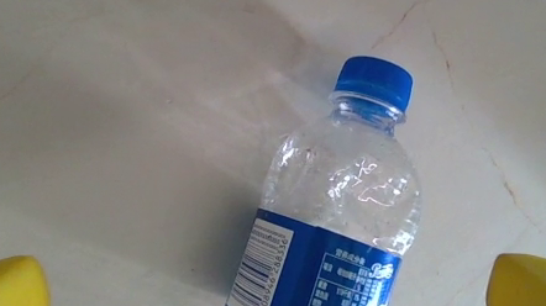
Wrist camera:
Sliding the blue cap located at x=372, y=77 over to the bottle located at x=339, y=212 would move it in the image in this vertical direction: down.
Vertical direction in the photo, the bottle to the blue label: down.
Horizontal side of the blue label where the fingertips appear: left
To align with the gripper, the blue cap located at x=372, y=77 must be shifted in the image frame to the left.
